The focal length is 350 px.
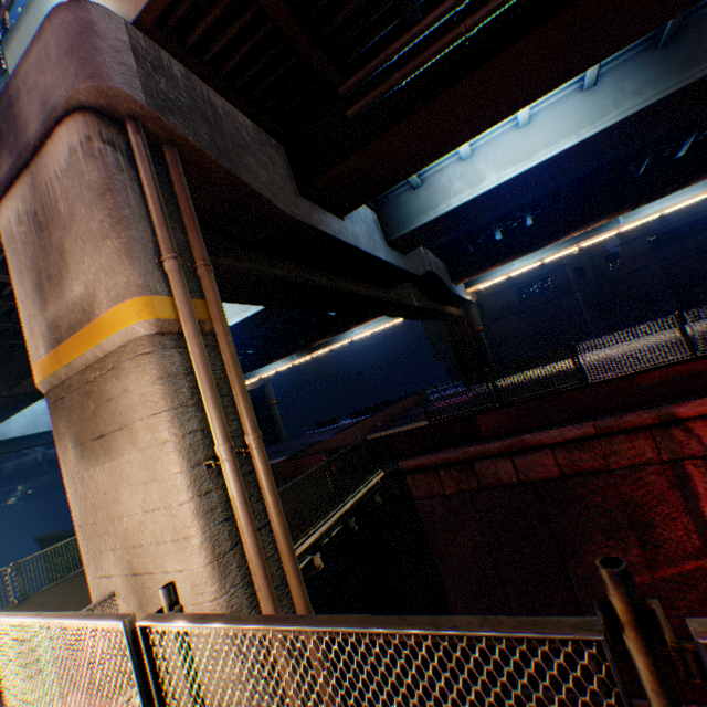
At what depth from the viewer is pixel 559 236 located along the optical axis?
67.6ft

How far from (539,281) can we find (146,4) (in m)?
41.6

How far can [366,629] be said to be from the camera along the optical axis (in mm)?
1243

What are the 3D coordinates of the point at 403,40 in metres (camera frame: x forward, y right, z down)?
(6.55, 0.93, -5.80)

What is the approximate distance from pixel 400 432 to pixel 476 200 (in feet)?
27.7

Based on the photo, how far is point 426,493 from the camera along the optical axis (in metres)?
12.3

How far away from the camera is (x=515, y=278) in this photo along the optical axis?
40.2m

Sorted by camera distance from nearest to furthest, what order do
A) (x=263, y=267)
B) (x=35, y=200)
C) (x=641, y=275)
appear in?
(x=35, y=200) → (x=263, y=267) → (x=641, y=275)

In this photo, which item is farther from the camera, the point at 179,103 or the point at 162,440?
the point at 179,103

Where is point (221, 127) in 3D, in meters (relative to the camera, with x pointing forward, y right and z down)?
(6.39, -2.39, -4.09)

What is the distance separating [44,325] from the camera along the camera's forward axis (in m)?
5.52

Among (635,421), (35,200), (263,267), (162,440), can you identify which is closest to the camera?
(162,440)

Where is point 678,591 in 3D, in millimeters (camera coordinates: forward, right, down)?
(9344, 8599, 6292)

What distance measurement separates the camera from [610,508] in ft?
32.6

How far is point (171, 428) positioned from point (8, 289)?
11.4 m

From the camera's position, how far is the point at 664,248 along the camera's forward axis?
34.3m

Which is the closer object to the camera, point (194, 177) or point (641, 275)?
point (194, 177)

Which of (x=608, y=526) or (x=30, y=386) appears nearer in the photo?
(x=608, y=526)

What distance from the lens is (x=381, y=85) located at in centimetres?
680

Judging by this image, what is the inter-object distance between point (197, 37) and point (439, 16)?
13.8 ft

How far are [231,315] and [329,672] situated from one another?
47.6ft

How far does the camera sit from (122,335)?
4660 mm

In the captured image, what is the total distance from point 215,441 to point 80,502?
279cm
